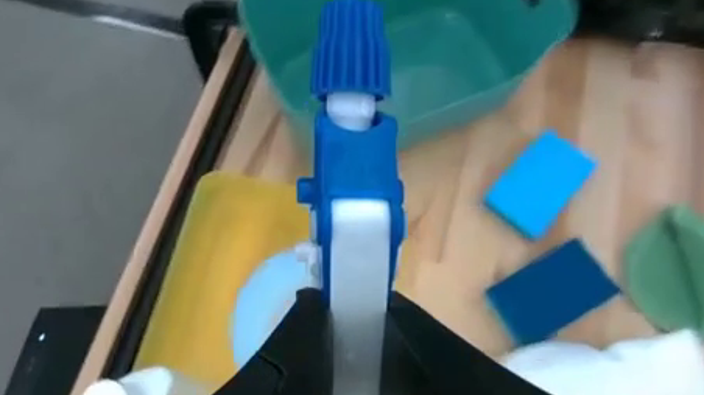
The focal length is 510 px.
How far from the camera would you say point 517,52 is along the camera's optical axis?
53.3 cm

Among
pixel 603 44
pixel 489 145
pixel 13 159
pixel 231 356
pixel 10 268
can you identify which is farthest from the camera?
pixel 13 159

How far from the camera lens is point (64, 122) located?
155.3 cm

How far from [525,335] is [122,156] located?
138.4cm

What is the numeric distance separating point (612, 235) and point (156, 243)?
444mm

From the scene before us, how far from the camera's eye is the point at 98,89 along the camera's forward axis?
1.610 meters

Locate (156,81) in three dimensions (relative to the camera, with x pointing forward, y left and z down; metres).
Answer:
(1.633, 0.645, -0.382)

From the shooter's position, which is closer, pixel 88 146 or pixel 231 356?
pixel 231 356

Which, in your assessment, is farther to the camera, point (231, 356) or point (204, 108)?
point (204, 108)

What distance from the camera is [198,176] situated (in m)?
0.513

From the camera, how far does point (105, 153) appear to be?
1.510 metres

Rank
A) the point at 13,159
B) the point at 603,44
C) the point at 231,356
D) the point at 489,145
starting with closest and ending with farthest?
the point at 231,356 < the point at 489,145 < the point at 603,44 < the point at 13,159

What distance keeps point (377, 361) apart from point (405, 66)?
1.688 ft

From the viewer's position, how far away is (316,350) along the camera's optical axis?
7.4 centimetres

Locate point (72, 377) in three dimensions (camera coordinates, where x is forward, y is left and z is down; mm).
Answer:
(752, 445, 286)

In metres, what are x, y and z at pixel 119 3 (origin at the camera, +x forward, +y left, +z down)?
(1.767, 0.832, -0.692)

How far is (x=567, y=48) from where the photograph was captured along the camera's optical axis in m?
0.600

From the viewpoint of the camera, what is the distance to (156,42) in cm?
170.0

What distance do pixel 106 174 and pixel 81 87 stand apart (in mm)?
354

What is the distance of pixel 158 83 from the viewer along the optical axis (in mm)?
1630

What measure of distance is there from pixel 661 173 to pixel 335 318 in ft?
1.786

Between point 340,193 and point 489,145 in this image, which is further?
point 489,145

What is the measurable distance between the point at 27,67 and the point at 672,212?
73.38 inches
